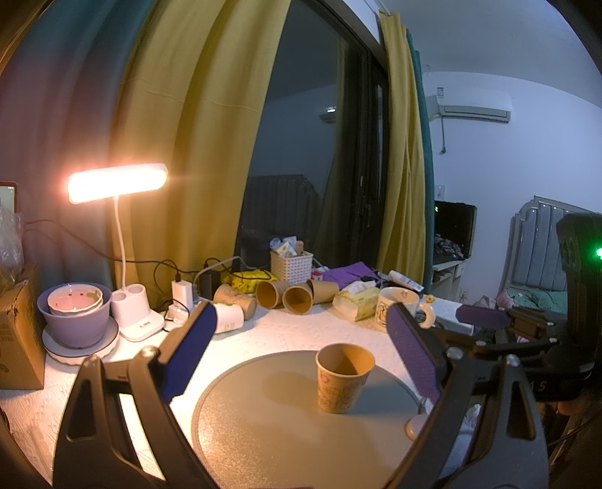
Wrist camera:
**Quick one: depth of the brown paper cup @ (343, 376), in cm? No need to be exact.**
About 22 centimetres.

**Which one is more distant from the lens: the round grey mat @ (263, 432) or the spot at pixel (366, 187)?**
The spot at pixel (366, 187).

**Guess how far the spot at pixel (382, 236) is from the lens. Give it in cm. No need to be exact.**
About 123 centimetres.

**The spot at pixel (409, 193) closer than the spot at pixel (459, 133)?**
Yes.

